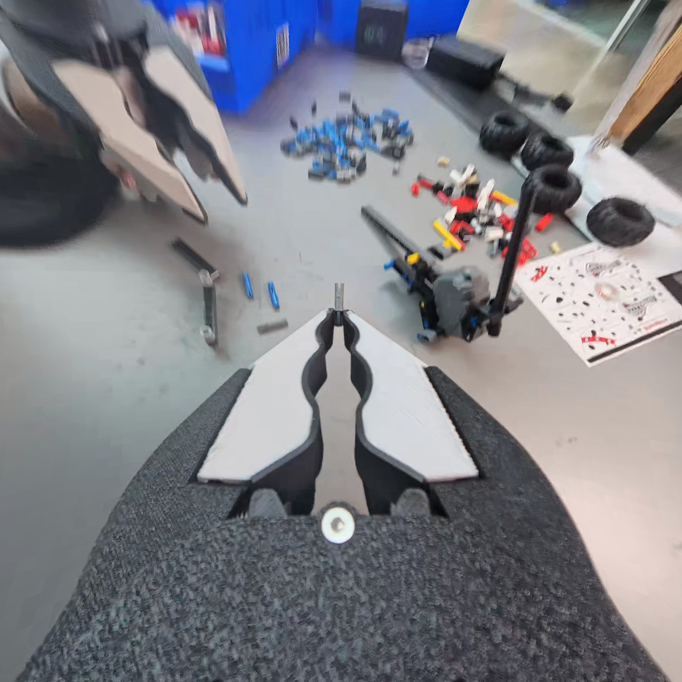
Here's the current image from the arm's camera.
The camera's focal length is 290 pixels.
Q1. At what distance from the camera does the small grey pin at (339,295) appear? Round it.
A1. The small grey pin at (339,295) sits about 0.15 metres away.

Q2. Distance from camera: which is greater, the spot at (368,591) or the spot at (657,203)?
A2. The spot at (657,203) is the more distant one.

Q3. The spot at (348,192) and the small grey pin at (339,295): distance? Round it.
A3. Estimated: 0.20 metres.

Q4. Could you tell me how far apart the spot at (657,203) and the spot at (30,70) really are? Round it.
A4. About 0.56 metres apart.

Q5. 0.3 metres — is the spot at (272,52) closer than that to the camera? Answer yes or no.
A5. no

